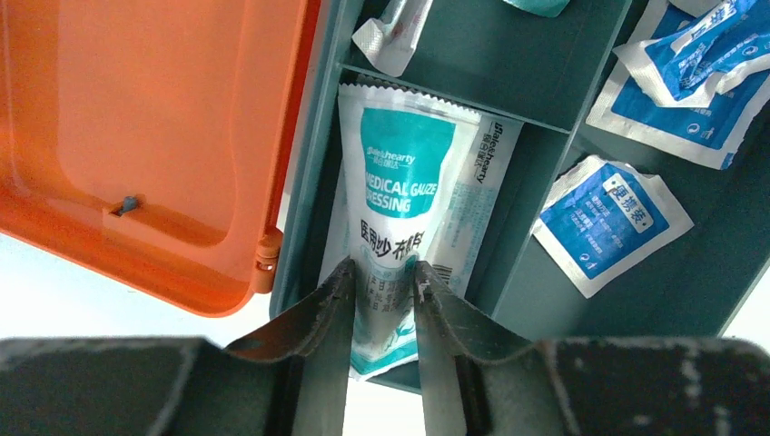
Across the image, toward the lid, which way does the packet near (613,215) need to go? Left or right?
Left

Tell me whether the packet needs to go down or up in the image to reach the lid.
Up

